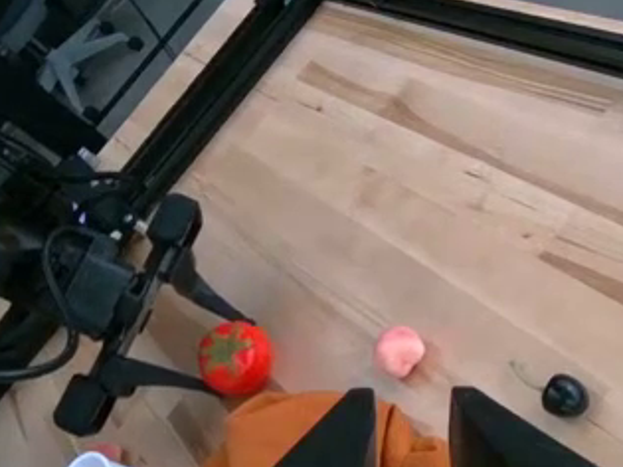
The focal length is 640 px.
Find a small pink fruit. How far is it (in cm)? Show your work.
Location: (400, 349)
Edge pixels: (388, 372), (410, 328)
Size in pixels = sqrt((410 - 388)**2 + (372 - 328)**2) = 49 px
Physical size ~ 3.2 cm
Depth = focal length * physical size / size in pixels = 640 * 3.2 / 49 = 41.8 cm
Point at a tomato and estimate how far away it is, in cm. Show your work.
Location: (234, 351)
Edge pixels: (198, 359), (271, 359)
Size in pixels = 271 - 198 = 73 px
Physical size ~ 5.4 cm
Depth = focal length * physical size / size in pixels = 640 * 5.4 / 73 = 47.3 cm
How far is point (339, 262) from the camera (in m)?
0.505
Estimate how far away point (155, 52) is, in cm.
277.5
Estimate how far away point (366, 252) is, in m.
0.495
